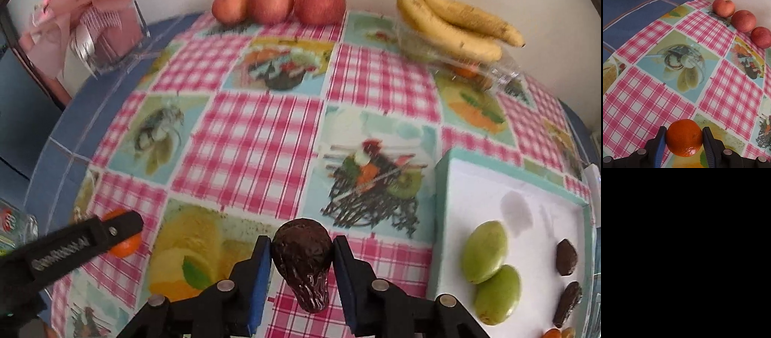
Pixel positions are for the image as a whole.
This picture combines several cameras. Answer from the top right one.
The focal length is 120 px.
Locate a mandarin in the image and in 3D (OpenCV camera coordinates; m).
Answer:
(684, 137), at (-0.002, 0.046, 0.095)

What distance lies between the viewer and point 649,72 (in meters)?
0.17

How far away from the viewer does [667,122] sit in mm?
153

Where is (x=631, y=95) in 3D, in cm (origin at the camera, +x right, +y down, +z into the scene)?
(-7.8, 1.5, 15.3)

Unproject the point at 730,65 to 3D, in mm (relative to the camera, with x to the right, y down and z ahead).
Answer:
(88, -39, 229)

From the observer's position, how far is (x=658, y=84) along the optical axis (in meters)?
0.17

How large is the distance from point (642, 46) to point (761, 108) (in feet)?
0.88

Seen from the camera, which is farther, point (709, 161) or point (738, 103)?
point (738, 103)

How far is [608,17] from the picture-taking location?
203 mm

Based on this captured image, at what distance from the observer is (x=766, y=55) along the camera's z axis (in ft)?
1.04

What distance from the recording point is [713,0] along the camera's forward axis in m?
0.35

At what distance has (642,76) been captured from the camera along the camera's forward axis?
0.17 meters

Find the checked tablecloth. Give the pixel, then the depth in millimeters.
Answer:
(643,97), 156 millimeters

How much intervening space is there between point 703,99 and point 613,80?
0.468 ft

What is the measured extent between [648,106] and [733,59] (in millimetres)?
194

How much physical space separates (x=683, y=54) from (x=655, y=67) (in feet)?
0.19

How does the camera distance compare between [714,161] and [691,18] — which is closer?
[714,161]

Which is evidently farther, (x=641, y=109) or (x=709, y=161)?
(x=641, y=109)

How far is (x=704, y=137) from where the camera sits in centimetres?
9.7
